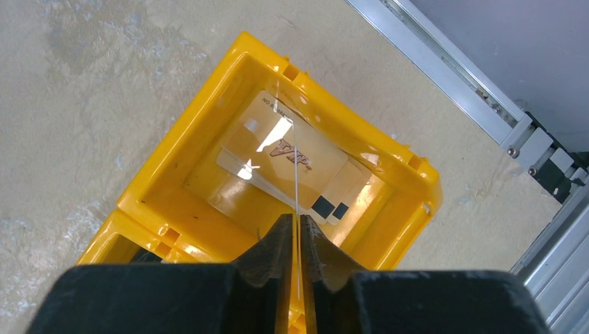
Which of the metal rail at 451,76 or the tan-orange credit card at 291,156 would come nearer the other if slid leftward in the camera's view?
The metal rail.
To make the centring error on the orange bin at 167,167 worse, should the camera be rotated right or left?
Right.
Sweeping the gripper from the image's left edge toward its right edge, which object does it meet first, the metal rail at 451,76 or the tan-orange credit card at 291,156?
The tan-orange credit card.
